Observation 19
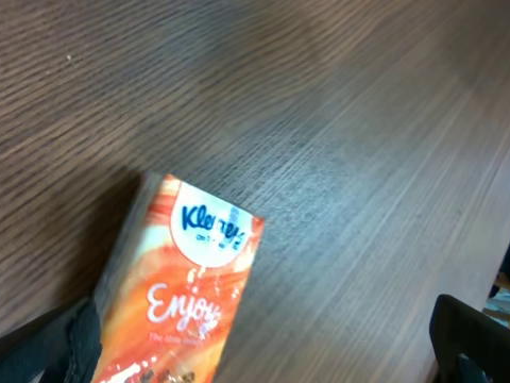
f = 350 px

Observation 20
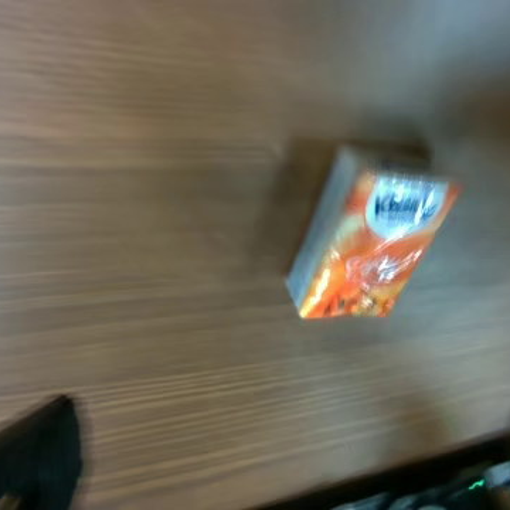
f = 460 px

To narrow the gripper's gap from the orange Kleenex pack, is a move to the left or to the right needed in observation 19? Left
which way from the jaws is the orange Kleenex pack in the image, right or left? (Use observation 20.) Right
